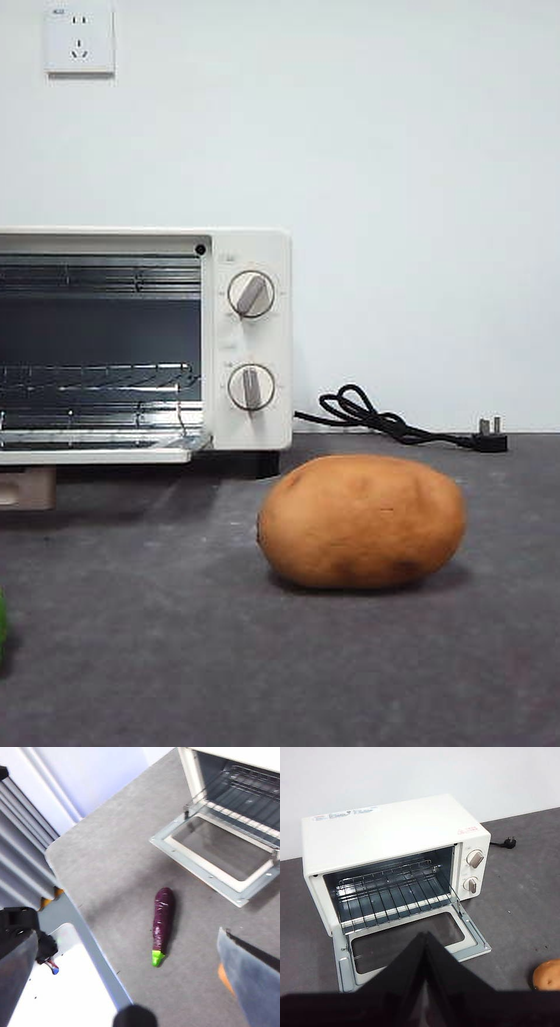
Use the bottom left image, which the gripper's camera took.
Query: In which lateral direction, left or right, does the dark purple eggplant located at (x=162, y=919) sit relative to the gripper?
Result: Right
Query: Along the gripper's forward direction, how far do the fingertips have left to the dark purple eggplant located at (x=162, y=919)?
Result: 362 mm
